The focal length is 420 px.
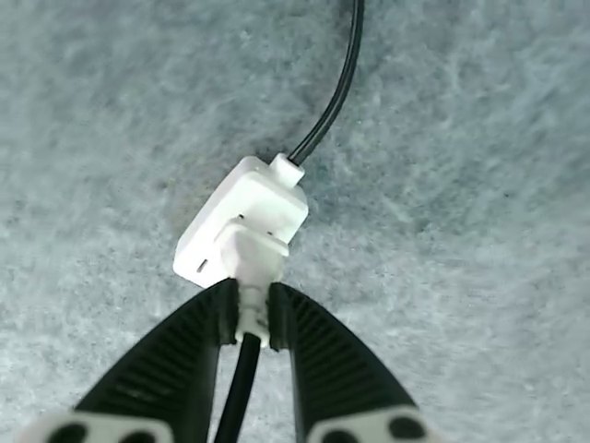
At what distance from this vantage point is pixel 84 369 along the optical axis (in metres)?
0.204

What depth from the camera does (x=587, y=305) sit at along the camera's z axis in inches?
8.93

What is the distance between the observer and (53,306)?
0.185 metres

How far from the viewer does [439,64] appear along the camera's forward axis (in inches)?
6.49

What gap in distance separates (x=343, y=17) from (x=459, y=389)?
21.7 cm

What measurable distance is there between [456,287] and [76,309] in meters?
0.181

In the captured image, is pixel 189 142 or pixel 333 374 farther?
pixel 189 142

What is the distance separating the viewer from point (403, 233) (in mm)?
199

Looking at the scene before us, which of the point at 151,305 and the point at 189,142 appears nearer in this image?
the point at 189,142

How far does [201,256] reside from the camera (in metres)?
0.154

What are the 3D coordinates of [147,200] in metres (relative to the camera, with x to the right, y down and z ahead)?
(-0.057, -0.007, 0.168)

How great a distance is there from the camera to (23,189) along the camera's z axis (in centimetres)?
15.9

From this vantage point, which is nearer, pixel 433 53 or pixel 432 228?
pixel 433 53

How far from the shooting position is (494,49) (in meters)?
0.166

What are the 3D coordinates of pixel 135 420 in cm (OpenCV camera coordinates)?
(-2.7, 3.6, 7.5)

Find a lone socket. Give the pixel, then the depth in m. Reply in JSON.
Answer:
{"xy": [263, 198], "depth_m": 0.145}

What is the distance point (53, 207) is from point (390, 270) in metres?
0.151

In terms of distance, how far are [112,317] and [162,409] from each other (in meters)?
0.126
